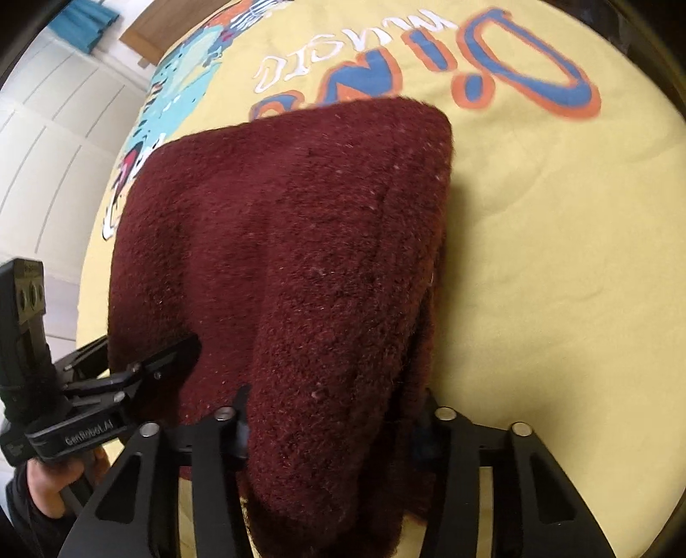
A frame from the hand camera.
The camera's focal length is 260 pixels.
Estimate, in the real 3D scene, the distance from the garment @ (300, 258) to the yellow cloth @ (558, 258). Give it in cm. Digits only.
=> 12.6
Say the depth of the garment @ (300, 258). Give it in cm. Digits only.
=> 8.6
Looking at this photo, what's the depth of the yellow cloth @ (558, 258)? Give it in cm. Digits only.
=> 10.1
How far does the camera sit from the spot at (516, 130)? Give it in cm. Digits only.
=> 11.4
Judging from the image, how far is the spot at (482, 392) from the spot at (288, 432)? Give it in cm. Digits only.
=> 9.4
